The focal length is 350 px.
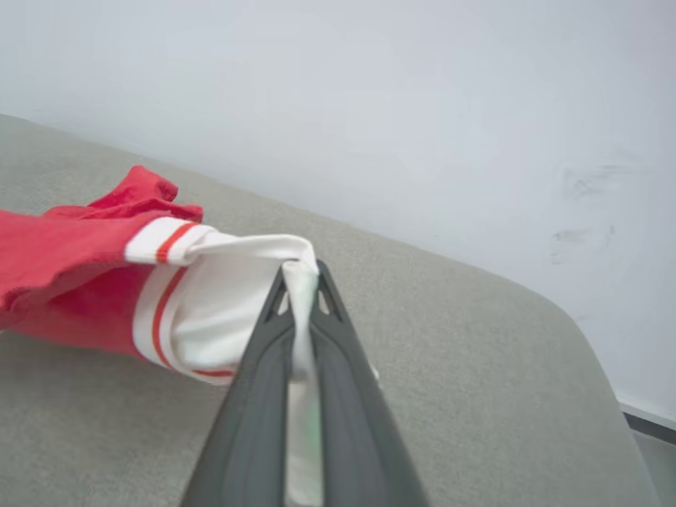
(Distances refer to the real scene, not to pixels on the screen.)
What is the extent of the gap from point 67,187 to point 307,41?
40.2 cm

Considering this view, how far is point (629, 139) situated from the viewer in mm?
509

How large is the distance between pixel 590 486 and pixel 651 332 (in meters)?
0.541

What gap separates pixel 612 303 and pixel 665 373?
0.214 metres

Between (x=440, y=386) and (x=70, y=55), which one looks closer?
(x=440, y=386)

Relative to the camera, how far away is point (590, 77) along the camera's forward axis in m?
0.481

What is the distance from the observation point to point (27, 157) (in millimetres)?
407

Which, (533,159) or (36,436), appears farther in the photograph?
(533,159)

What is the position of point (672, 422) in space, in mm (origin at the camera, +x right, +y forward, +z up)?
(707, 762, -358)

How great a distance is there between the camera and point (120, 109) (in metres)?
0.646

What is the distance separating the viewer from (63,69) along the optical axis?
627 millimetres

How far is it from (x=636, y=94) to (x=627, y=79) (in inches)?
0.94

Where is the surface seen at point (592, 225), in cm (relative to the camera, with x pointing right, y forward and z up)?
(40.5, 58.3, 4.5)

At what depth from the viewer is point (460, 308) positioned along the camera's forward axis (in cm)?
39.8

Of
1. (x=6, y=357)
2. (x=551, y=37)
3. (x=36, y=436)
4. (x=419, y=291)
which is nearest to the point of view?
(x=36, y=436)

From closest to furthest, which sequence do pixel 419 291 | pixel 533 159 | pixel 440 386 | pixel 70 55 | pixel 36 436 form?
pixel 36 436 → pixel 440 386 → pixel 419 291 → pixel 533 159 → pixel 70 55

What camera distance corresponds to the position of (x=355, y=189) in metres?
0.633

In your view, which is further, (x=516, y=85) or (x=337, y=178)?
(x=337, y=178)

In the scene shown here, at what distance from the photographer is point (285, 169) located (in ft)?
2.102

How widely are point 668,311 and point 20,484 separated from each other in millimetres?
886

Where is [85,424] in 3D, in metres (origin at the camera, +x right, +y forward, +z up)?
(-0.161, 0.200, -0.110)

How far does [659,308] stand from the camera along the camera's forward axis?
63.5 cm

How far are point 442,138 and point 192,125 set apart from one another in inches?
17.93
